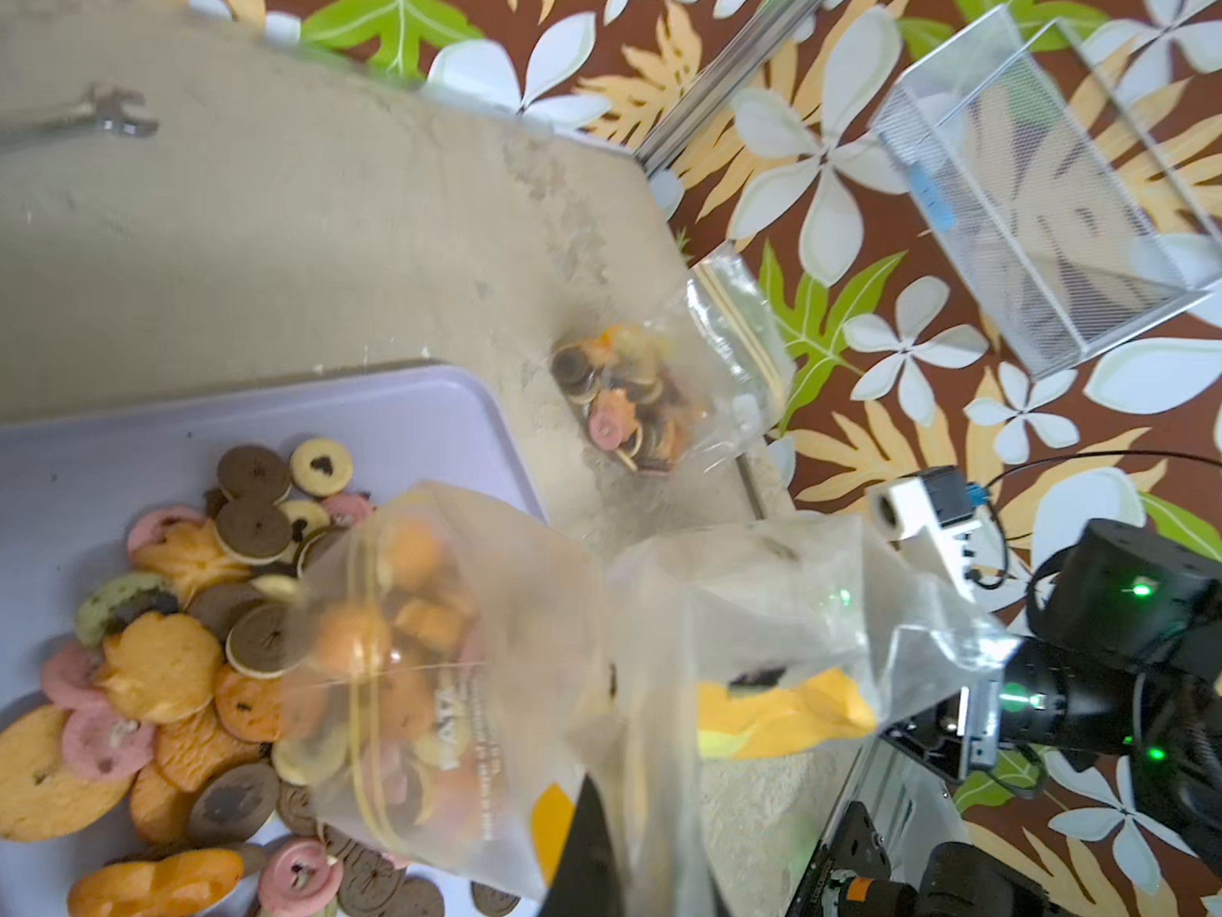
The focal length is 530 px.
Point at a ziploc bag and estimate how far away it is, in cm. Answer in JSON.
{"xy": [675, 388], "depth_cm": 41.7}
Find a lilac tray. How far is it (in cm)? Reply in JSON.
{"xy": [9, 508], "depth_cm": 20.5}
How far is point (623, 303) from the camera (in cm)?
55.6
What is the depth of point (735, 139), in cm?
68.5
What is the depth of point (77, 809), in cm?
18.5
